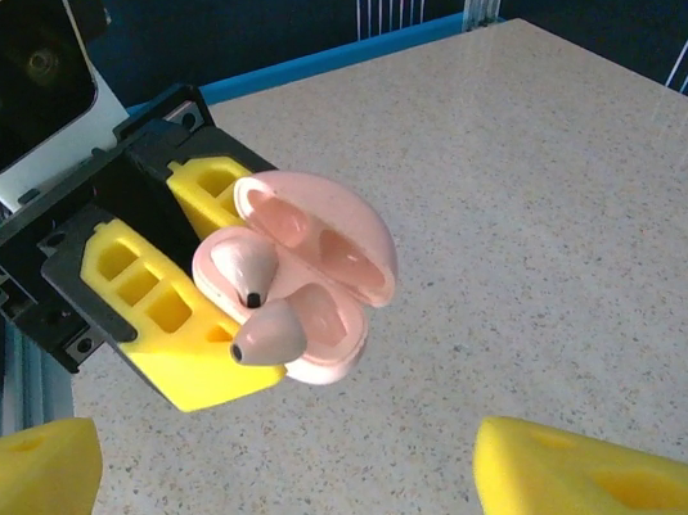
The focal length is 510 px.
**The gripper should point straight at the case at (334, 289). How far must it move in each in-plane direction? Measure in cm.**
Right by 1.2 centimetres; up by 1.0 centimetres.

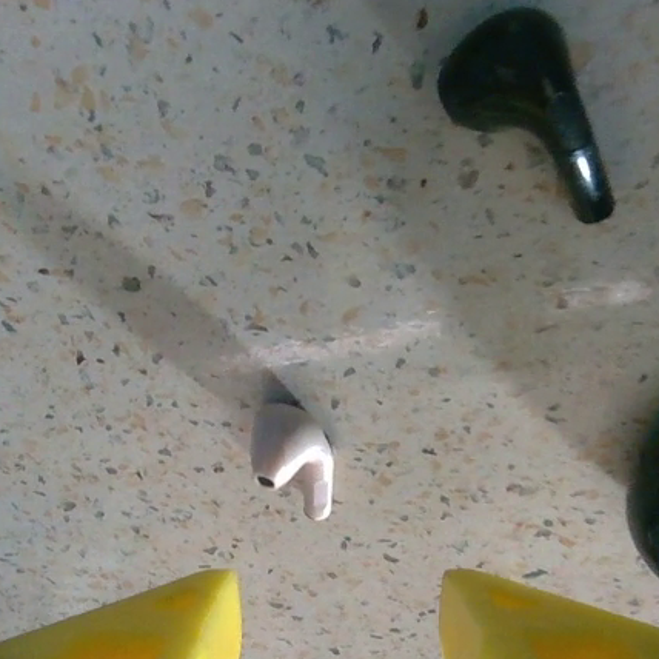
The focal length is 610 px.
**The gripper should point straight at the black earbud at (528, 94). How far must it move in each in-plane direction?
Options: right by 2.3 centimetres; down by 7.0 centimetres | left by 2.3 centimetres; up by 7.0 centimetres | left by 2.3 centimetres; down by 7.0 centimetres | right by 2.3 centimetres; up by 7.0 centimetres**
right by 2.3 centimetres; up by 7.0 centimetres

